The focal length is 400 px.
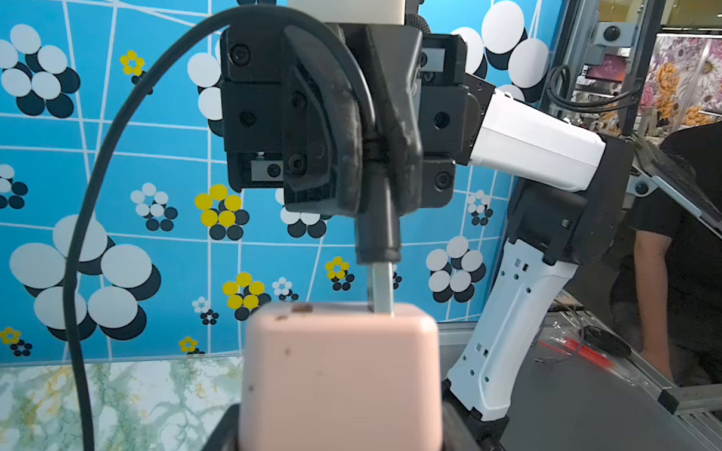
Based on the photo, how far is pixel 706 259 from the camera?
1.095 metres

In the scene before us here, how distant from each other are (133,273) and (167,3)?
413 millimetres

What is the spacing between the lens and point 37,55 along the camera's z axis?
1.669 ft

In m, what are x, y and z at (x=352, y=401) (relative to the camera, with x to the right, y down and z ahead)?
(-0.002, 0.034, 0.085)

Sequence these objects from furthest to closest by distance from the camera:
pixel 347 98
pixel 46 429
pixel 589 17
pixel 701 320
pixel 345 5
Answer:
pixel 701 320, pixel 589 17, pixel 46 429, pixel 345 5, pixel 347 98

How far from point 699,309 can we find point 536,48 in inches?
34.32

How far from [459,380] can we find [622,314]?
0.901m

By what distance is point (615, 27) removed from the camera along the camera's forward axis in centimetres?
66.3

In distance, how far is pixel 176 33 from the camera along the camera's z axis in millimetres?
549

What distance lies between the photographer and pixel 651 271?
3.690 feet

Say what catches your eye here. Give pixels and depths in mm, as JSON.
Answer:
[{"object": "pinkish cube charger", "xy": [338, 408], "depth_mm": 85}]

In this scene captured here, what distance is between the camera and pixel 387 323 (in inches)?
3.55

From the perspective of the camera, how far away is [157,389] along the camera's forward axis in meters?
0.622

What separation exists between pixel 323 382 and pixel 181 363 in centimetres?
69.1

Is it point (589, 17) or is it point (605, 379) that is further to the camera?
point (605, 379)

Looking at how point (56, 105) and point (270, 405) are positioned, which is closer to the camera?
point (270, 405)

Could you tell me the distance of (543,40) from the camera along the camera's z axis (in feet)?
2.340

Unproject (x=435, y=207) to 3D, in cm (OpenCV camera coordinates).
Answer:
(3.2, -0.8, 18.1)
